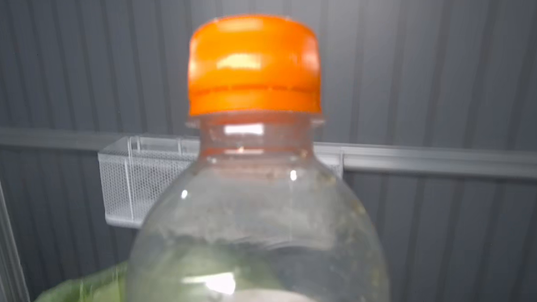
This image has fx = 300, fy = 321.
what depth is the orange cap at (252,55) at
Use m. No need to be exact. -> 0.07 metres
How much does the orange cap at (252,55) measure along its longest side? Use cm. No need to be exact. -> 3 centimetres
